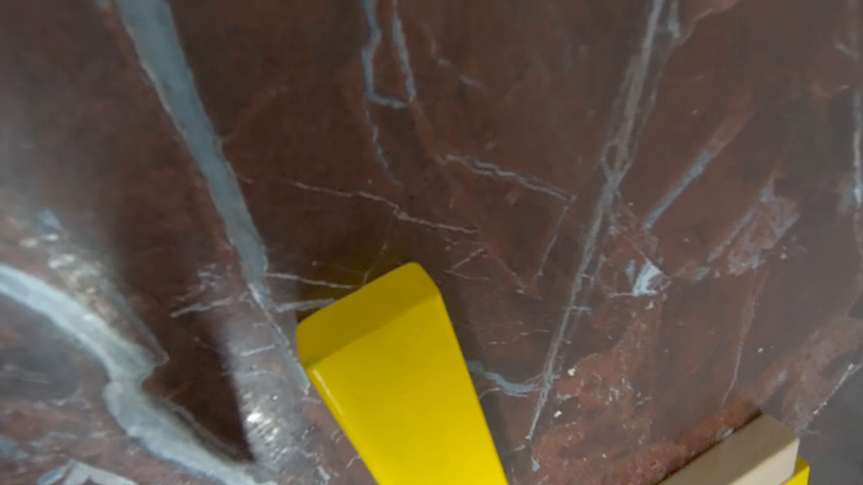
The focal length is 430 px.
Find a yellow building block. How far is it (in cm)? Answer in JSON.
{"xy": [383, 362], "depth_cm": 8.5}
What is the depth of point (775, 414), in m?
0.188
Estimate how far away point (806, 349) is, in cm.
17.0
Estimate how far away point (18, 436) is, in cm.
8.4
